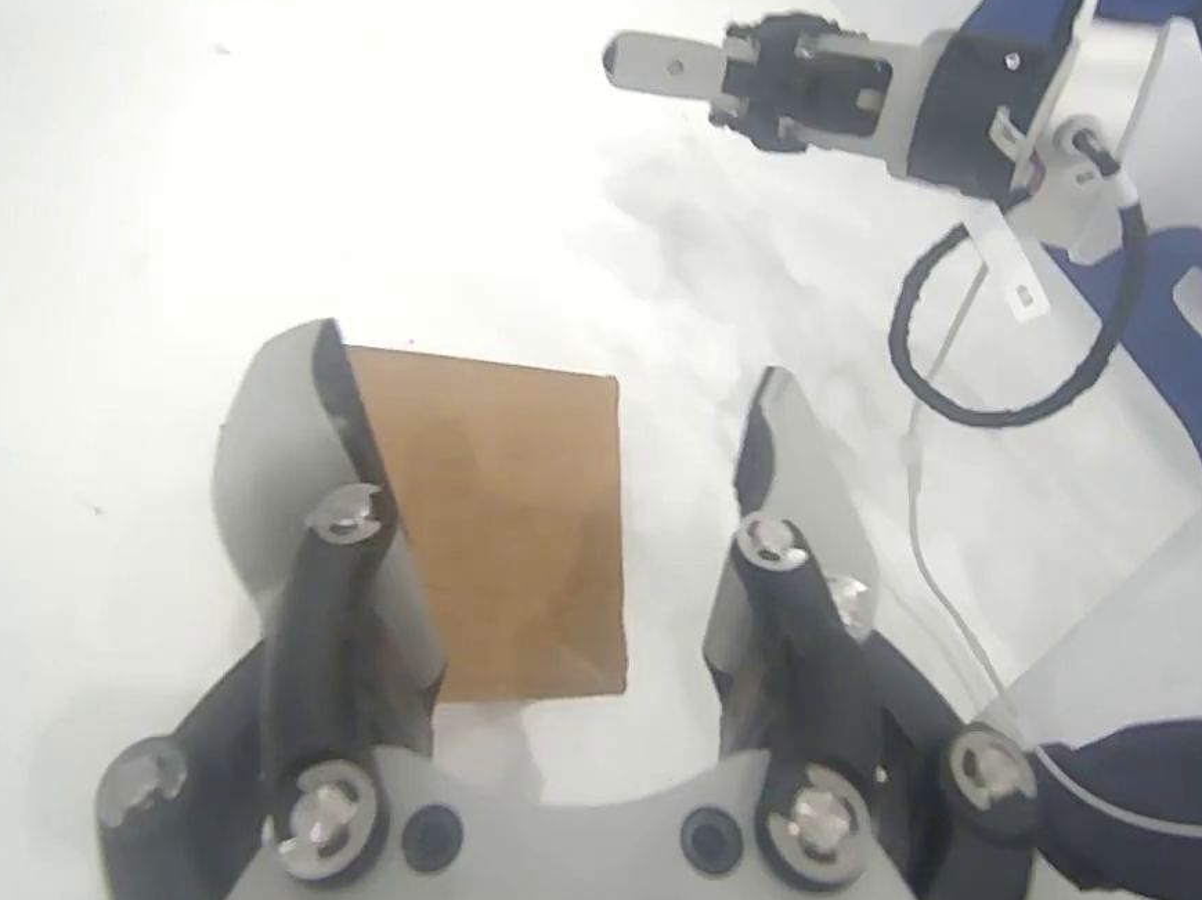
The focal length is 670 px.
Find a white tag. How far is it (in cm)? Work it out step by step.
Location: (989, 232)
Edges: (977, 210), (1034, 319)
Span in the image = sqrt((1034 - 977)^2 + (319 - 210)^2) = 123 px
Real span ≈ 3.7 cm
Depth = focal length * real span / span in the image = 670 * 3.7 / 123 = 20.2 cm
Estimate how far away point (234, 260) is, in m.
0.267
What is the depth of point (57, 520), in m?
0.202
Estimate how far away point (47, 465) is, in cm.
20.9
